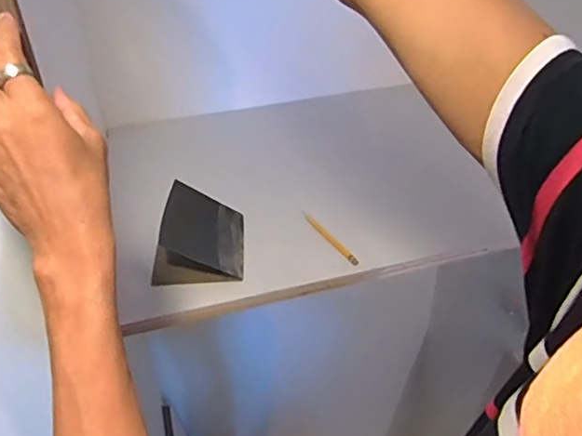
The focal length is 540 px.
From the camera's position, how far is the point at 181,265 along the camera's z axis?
2.236ft

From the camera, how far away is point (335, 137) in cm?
113.8

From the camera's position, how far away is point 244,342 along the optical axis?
1643 mm

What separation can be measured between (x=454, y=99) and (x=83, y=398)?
273 mm

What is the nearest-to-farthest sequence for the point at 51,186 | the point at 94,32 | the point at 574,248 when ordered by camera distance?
1. the point at 574,248
2. the point at 51,186
3. the point at 94,32

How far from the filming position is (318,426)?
1.88 m

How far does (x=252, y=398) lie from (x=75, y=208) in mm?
1531

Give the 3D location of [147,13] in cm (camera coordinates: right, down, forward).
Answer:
(-25.8, -36.8, 97.1)

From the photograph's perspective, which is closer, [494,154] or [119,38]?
[494,154]

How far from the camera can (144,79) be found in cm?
103.2

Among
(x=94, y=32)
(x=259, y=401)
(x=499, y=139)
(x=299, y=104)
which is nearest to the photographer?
(x=499, y=139)

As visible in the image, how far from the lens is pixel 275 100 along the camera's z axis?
1.09m

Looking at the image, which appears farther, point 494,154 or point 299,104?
point 299,104

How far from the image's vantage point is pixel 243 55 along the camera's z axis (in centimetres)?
104.2

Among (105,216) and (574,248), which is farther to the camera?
(105,216)

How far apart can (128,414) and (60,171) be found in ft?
0.52

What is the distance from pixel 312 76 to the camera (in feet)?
3.50

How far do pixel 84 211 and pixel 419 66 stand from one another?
0.725ft

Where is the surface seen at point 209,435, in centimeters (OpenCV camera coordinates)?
(-25.9, 68.8, 167.9)

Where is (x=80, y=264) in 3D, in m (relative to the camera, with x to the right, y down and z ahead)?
(-0.134, 0.030, 0.338)

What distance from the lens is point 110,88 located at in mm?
1022

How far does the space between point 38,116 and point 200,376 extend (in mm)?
1400

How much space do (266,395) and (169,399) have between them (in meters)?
0.34
